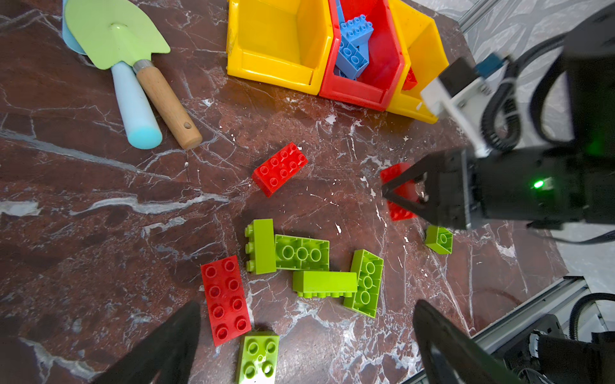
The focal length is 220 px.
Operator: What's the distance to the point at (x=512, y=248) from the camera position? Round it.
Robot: 17 inches
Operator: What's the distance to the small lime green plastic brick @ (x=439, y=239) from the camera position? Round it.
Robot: 13 inches
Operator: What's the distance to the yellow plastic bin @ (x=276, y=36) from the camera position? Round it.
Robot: 13 inches
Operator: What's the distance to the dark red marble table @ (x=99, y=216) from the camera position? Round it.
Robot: 7 inches
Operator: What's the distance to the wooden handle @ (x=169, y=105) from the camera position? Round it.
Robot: 8 inches
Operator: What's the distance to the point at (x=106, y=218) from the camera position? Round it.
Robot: 8 inches
